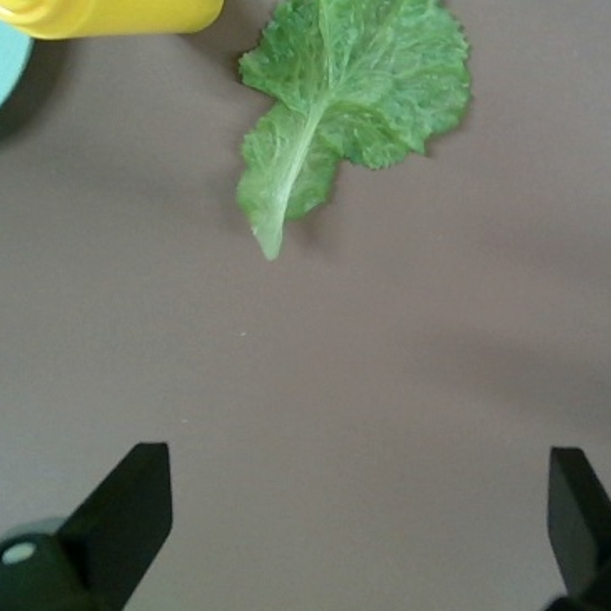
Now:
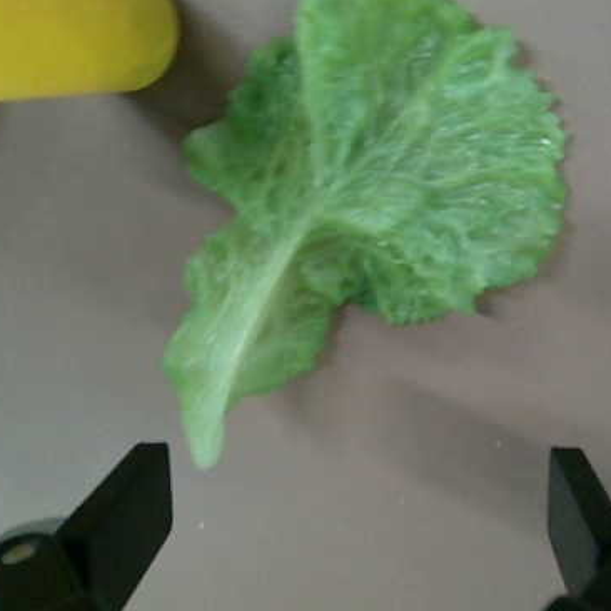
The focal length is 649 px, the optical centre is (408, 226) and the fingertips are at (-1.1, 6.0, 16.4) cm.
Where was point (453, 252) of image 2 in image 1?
[411, 114]
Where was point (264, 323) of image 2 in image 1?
[301, 167]
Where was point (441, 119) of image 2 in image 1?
[400, 38]
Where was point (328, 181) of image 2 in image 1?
[337, 77]
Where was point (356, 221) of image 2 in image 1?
[356, 99]
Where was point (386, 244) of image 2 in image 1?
[369, 115]
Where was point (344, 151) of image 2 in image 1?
[346, 58]
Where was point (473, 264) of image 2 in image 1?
[423, 120]
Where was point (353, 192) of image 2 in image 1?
[352, 83]
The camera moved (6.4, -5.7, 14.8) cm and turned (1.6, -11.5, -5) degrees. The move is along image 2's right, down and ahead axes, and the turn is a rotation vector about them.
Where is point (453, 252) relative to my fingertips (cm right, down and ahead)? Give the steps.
In image 1: (411, 114)
Lens distortion: small
Corrected for the turn = (411, 114) rotated by (-1.6, 11.5, 5) degrees = (552, 137)
Parallax in y = 137 - 252 = -115 px
Pixels from centre = 137 - 226 = -89 px
Depth = (focal length * move down - pixels from centre * move ahead) / parallax = (649 * (-5.7) - (-89) * 14.8) / (-115) = (-3699.3 - (-1317.2)) / (-115) = -2382.1 / (-115) = 20.7 cm
Right of the camera = (x - centre x) * depth / focal length = (453 - 408) * 20.7 / 649 = 1.4 cm
Down from the camera = (y - centre y) * depth / focal length = (252 - 226) * 20.7 / 649 = 0.8 cm
From the fingertips = (right, down, depth) - fingertips = (1.4, 0.8, 20.7) - (-1.1, 6.0, 16.4) = (2.5, -5.2, 4.3) cm
Is that point where the fingertips would close? no
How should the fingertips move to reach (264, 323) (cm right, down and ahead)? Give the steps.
In image 1: (301, 167)
Lens distortion: small
Corrected for the turn = (301, 167) rotated by (-1.6, 11.5, 5) degrees = (437, 183)
Parallax in x = 437 - 264 = 173 px
Pixels from centre = 437 - 408 = 29 px
Depth = (focal length * move right - pixels from centre * move ahead) / parallax = (649 * 6.4 - 29 * 14.8) / 173 = (4153.6 - 429.2) / 173 = 3724.4 / 173 = 21.5 cm
Right of the camera = (x - centre x) * depth / focal length = (264 - 408) * 21.5 / 649 = -4.8 cm
Down from the camera = (y - centre y) * depth / focal length = (323 - 226) * 21.5 / 649 = 3.2 cm
From the fingertips = (right, down, depth) - fingertips = (-4.8, 3.2, 21.5) - (-1.1, 6.0, 16.4) = (-3.7, -2.8, 5.1) cm
Is that point where the fingertips would close? no
